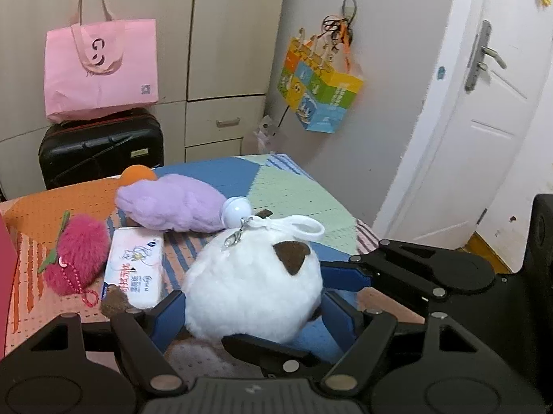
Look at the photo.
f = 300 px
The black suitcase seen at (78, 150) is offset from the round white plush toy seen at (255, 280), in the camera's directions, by 435mm to the left, 218mm up and 492mm forward.
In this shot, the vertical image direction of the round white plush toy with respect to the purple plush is down.
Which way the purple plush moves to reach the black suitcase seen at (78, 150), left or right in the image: left.
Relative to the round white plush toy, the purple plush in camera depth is farther.
